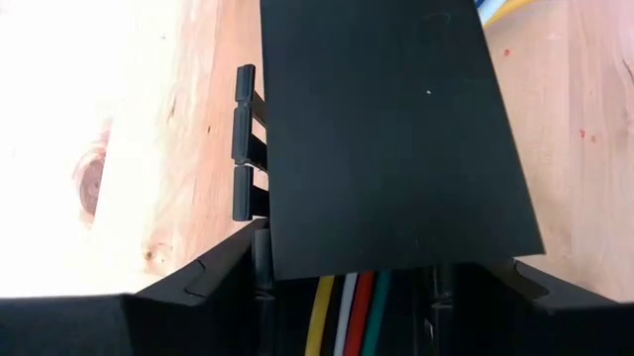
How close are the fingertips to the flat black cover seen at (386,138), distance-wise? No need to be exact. 0.05 meters from the fingertips.
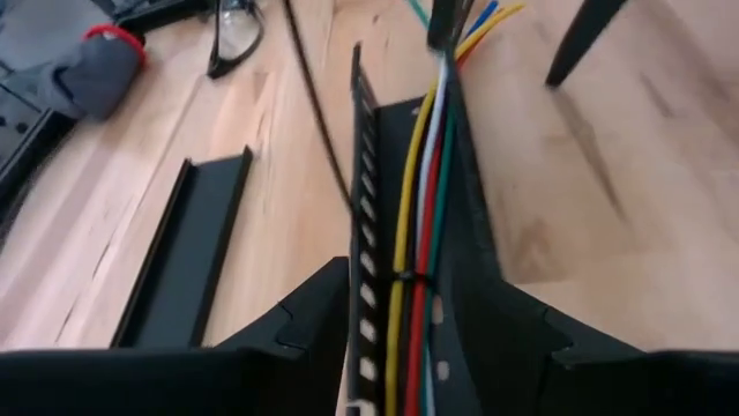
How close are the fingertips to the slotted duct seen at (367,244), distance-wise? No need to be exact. 0.06 meters from the fingertips.
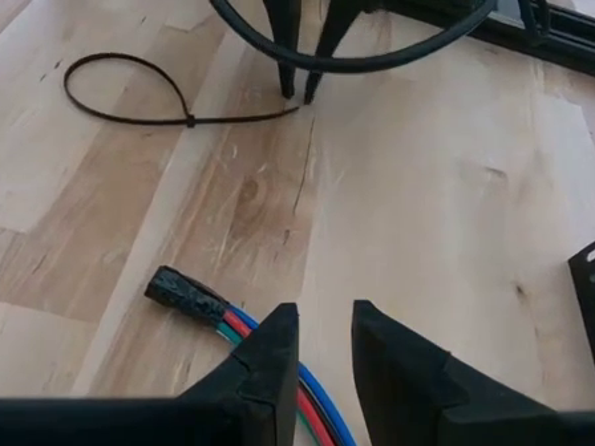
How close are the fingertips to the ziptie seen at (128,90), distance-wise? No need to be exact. 0.22 meters from the fingertips.
